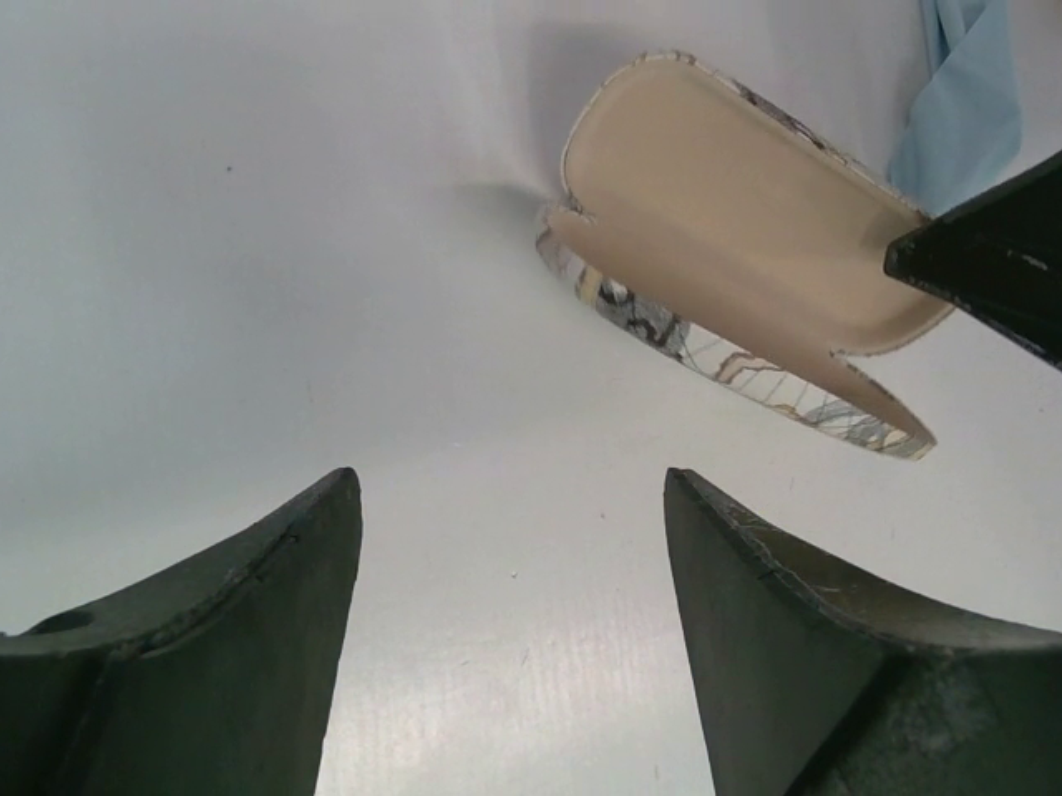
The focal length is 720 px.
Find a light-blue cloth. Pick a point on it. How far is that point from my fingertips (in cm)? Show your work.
Where the fingertips would meet: pixel (511, 487), depth ≈ 14.9 cm
Light-blue cloth: pixel (958, 148), depth ≈ 29.7 cm
Forward = object depth − fingertip depth = 29.7 − 14.9 = 14.8 cm
Right of the fingertips ≈ 18.5 cm
Down from the fingertips ≈ -12.4 cm
Distance = √(forward² + right² + down²) = √(14.8² + 18.5² + (-12.4)²) = 26.7 cm
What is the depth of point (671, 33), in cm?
26.8
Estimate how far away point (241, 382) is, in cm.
20.9
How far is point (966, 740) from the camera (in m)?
0.054
